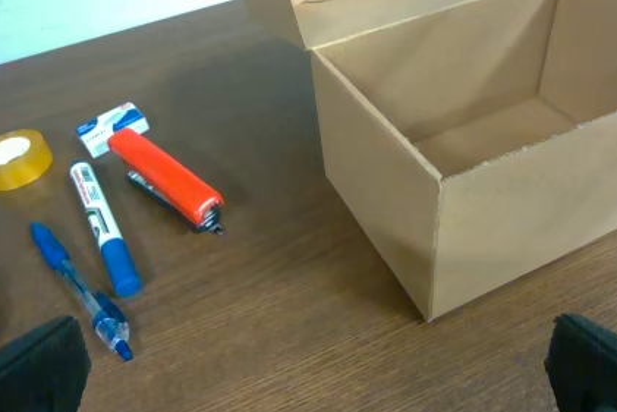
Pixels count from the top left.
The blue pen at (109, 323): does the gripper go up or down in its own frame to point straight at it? Shift down.
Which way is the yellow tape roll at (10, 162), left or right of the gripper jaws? left
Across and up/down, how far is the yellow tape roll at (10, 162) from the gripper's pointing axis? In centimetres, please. It's 24.2cm to the left and 8.2cm down.
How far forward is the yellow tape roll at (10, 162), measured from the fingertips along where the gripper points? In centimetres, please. Around 26.0cm to go.
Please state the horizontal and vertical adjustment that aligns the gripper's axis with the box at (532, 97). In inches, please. Move 6.7in to the right and 1.7in down.
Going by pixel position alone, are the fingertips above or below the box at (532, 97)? In the 2D image, the fingertips are below the box at (532, 97).
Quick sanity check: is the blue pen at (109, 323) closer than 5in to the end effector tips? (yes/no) no
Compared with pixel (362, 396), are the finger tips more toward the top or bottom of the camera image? The finger tips are nearer the top of the camera image than pixel (362, 396).
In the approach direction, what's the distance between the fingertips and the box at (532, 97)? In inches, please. That'd be 11.8in.
